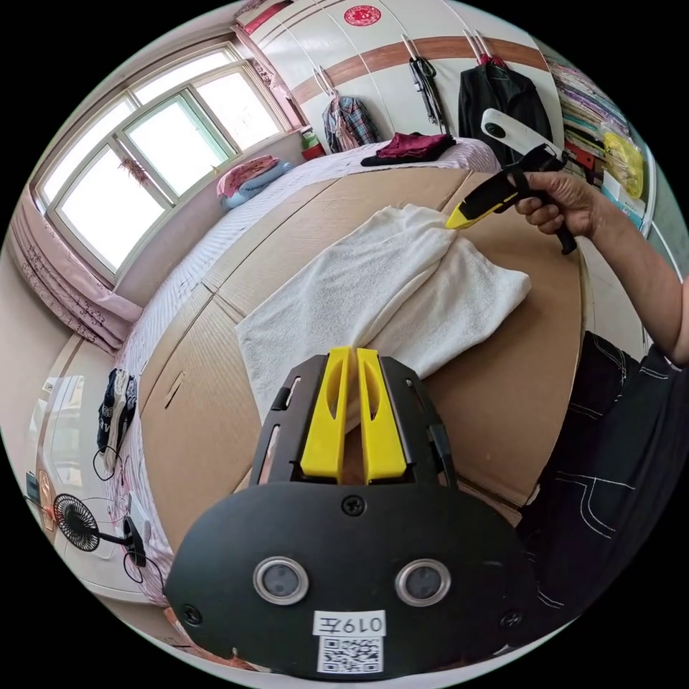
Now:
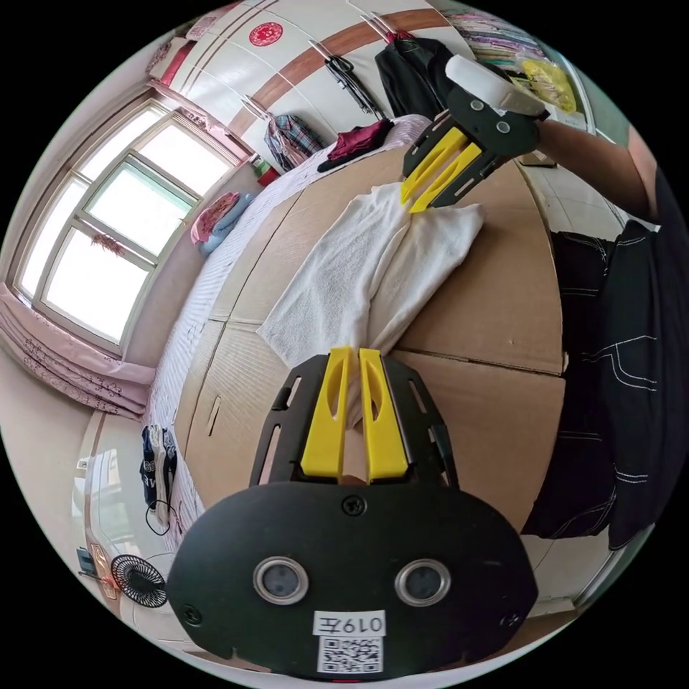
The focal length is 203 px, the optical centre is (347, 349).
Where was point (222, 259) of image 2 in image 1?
[238, 221]
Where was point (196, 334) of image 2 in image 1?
[186, 291]
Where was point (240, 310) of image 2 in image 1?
[230, 287]
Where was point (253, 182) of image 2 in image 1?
[297, 152]
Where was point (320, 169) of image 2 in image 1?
[364, 163]
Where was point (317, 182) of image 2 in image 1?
[356, 175]
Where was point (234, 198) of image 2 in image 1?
[272, 162]
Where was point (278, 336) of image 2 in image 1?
[252, 346]
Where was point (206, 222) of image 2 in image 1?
[236, 178]
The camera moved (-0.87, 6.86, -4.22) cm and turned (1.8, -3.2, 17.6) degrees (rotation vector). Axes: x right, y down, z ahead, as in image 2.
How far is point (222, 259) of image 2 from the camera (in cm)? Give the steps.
Same point in image 1: (238, 221)
Lens distortion: too large to triangulate
Depth ~ 126.7 cm
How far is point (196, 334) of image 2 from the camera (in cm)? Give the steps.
Same point in image 1: (186, 291)
Lens distortion: too large to triangulate
Depth ~ 97.5 cm
